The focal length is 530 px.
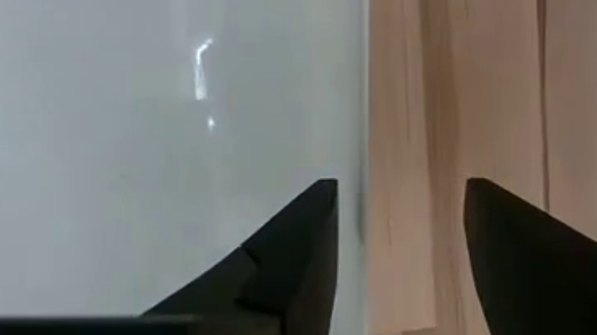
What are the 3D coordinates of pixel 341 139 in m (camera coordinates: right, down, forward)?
(0.015, -0.010, 0.185)

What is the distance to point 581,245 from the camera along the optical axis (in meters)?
0.071

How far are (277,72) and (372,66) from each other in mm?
33

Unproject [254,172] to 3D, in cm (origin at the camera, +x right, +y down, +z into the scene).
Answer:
(-1.4, 0.1, 18.5)

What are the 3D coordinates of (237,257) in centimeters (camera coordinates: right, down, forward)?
(-0.8, 1.2, 7.4)

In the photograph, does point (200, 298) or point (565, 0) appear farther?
point (565, 0)

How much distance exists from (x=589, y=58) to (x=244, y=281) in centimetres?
16.9

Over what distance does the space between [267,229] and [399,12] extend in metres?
0.120

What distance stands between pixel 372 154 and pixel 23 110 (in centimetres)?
11.3

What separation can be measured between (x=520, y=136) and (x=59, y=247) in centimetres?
16.1

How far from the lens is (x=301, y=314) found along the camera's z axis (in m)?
0.070

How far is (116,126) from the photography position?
0.587 feet

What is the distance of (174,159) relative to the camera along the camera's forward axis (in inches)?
7.18

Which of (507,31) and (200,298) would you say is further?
(507,31)

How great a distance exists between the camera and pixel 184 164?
0.601 ft

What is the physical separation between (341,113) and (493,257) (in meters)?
0.103

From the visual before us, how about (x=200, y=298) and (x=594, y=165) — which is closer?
(x=200, y=298)

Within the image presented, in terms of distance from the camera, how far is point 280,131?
18.4cm

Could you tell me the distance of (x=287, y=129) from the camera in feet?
0.603

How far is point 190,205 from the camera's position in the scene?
0.185m

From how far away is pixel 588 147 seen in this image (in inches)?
7.33
